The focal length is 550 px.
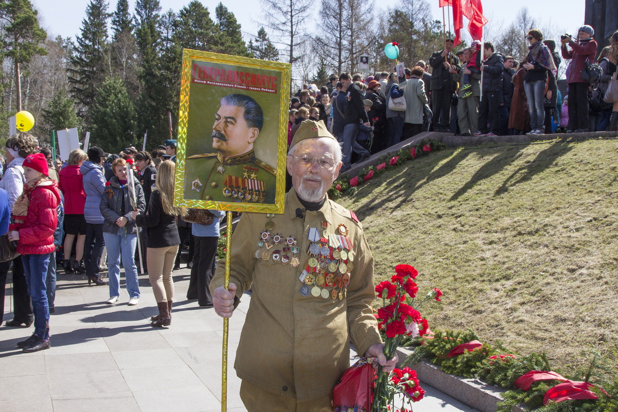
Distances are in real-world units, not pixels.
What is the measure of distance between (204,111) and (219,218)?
16.1 feet

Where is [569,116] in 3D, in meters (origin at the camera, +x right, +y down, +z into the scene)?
(4.59, -1.58, 9.74)

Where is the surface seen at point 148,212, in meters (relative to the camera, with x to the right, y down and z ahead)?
(-1.96, 0.08, 6.78)

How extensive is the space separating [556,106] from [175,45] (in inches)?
1377

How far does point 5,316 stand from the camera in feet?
23.1

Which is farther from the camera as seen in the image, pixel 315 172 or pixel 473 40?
pixel 473 40

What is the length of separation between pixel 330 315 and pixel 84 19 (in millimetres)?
59685

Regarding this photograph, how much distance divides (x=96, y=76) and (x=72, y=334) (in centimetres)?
5159

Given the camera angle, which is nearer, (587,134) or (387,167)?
(587,134)

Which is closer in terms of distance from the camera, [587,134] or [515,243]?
[515,243]

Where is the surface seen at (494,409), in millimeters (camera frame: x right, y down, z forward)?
(1436, 1580, 4293)

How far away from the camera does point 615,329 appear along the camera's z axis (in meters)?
4.51

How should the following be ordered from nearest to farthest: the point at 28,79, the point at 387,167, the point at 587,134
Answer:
1. the point at 587,134
2. the point at 387,167
3. the point at 28,79

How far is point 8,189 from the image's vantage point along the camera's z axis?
7129 millimetres

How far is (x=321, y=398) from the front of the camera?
2.79 m

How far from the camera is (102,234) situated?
30.2 ft

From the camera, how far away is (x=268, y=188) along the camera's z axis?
2891mm

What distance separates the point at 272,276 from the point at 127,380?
9.39 ft

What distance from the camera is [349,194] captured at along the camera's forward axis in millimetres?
11156

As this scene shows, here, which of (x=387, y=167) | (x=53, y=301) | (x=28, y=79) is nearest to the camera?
(x=53, y=301)

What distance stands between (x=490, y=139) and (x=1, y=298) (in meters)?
8.57

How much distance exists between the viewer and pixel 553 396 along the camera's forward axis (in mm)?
3826

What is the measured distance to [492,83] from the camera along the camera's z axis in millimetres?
10898
